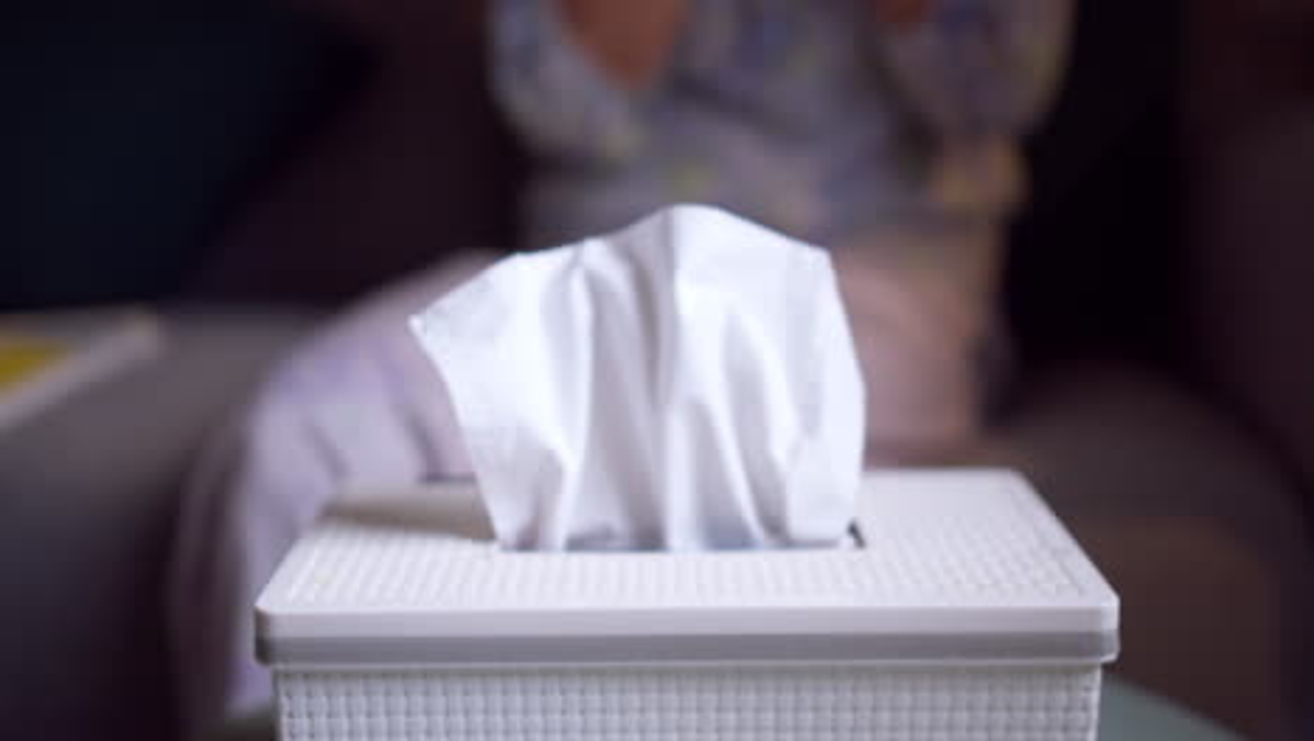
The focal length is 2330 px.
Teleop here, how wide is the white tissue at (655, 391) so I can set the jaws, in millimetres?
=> Approx. 131 millimetres.
